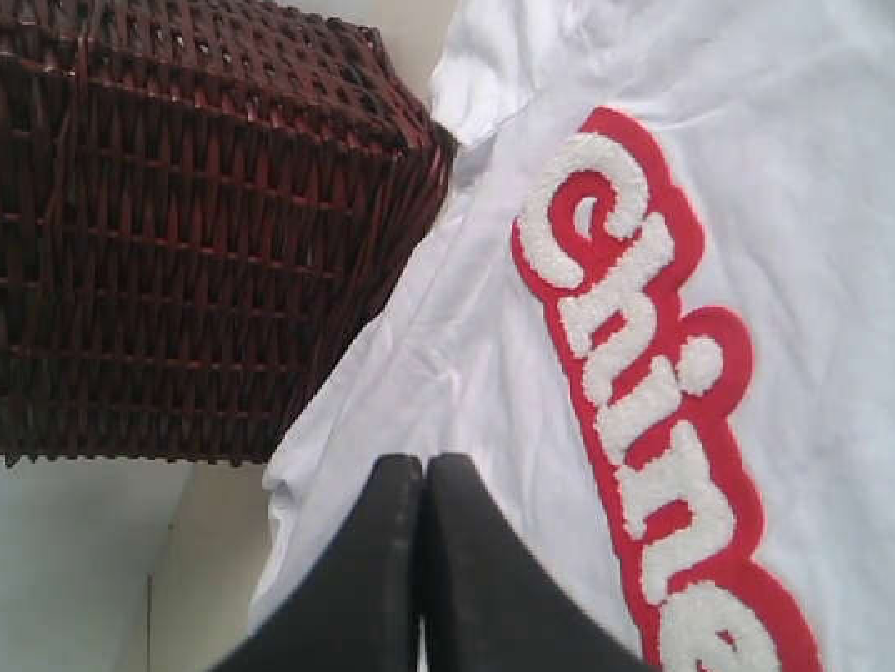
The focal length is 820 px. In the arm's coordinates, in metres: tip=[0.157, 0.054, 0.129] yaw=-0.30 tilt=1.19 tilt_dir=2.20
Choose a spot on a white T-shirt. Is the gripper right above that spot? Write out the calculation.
White T-shirt: pixel (682, 352)
Spot straight below the gripper: right of the image
Gap right in the image: about -0.098 m
Gap up in the image: about 0.051 m
Image right, in the arm's axes = (cos(yaw), sin(yaw)) = (cos(-0.30), sin(-0.30)) = (0.955, -0.296)
Image up, in the arm's axes = (-sin(yaw), cos(yaw)) = (0.296, 0.955)
Move = gap right * image right + gap up * image up = -0.098 * (0.955, -0.296) + 0.051 * (0.296, 0.955) = (-0.078, 0.078) m
Goal = tip + move = (0.157, 0.054) + (-0.078, 0.078) = (0.079, 0.132) m
Distance to move = sqrt((-0.078)^2 + 0.078^2) = 0.110 m
Lined up (within 0.02 m)? 0.110 >= 0.02, so no
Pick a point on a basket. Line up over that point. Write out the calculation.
Basket: pixel (167, 180)
Spot straight below the gripper: right of the image
Gap right in the image: about -0.320 m
Gap up in the image: about 0.161 m
Image right, in the arm's axes = (cos(yaw), sin(yaw)) = (cos(-0.30), sin(-0.30)) = (0.955, -0.296)
Image up, in the arm's axes = (-sin(yaw), cos(yaw)) = (0.296, 0.955)
Move = gap right * image right + gap up * image up = -0.320 * (0.955, -0.296) + 0.161 * (0.296, 0.955) = (-0.258, 0.248) m
Goal = tip + move = (0.157, 0.054) + (-0.258, 0.248) = (-0.101, 0.302) m
Distance to move = sqrt((-0.258)^2 + 0.248^2) = 0.358 m
Lined up before moving (within 0.02 m)? 0.358 >= 0.02, so no
